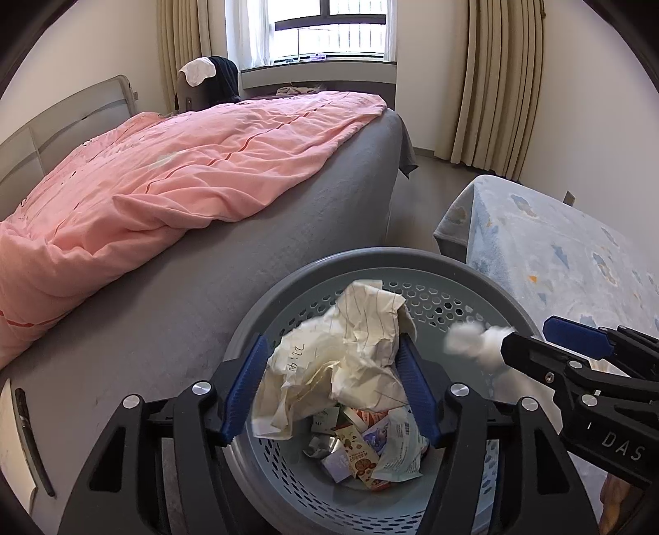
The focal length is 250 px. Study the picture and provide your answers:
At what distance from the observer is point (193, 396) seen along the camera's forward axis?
0.231 ft

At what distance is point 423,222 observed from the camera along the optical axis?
3.726 ft

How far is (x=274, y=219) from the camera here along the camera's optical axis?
27.1cm

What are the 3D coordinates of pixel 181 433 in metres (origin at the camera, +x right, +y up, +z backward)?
(-0.044, -0.045, -0.055)

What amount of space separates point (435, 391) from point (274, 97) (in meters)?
2.353

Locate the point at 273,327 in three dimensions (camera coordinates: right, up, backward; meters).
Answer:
(-0.049, -0.040, -0.210)

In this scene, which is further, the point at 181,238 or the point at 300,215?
the point at 300,215

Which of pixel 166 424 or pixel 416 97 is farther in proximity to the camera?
pixel 416 97

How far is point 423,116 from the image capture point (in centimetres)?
152.7

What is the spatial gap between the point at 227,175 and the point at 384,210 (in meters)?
0.485

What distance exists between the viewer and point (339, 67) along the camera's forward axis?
1521 mm

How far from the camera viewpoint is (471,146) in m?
1.444

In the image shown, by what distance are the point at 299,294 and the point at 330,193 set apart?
0.176m

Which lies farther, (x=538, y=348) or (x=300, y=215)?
(x=300, y=215)

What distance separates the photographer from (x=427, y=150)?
1.717 meters

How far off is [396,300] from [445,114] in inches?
75.52

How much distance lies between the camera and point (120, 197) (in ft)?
0.526

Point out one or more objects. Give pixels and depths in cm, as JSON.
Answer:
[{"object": "rumpled pink duvet", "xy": [173, 181], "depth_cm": 22.8}, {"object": "round grey perforated basket", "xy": [449, 296], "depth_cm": 24.5}, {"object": "large bed", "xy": [313, 231], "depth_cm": 28.7}]
